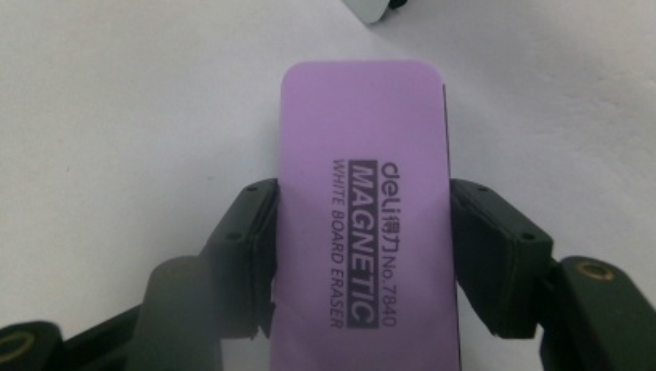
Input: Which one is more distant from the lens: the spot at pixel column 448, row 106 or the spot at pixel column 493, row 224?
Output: the spot at pixel column 448, row 106
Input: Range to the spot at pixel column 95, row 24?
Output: approximately 153 millimeters
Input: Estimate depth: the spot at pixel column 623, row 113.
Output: approximately 139 millimeters
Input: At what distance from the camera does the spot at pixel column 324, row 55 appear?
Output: approximately 147 millimeters
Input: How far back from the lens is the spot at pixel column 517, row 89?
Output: approximately 142 millimeters
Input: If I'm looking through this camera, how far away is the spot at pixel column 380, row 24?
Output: approximately 150 millimeters
